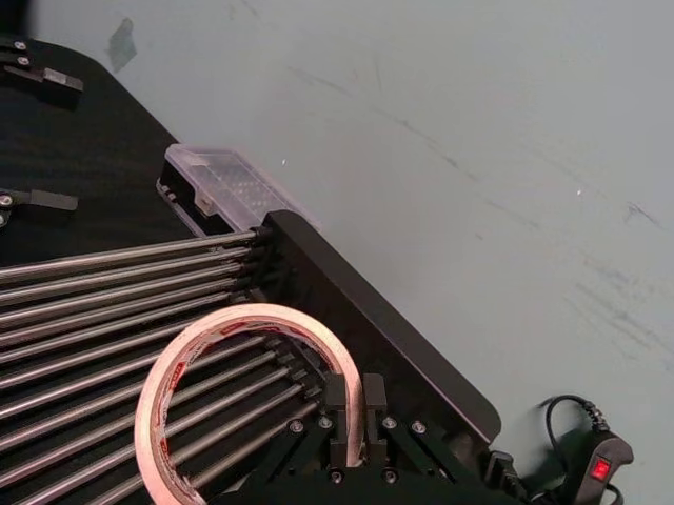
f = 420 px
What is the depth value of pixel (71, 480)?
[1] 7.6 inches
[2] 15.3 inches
1

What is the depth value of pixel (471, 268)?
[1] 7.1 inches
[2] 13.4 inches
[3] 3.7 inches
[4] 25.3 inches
2

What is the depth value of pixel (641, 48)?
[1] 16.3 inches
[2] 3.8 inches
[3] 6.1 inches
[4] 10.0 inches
4

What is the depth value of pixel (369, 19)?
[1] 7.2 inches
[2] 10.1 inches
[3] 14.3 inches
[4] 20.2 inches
3

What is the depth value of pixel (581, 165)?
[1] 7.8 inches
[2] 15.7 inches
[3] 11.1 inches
3

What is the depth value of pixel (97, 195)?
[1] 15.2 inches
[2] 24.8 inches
1

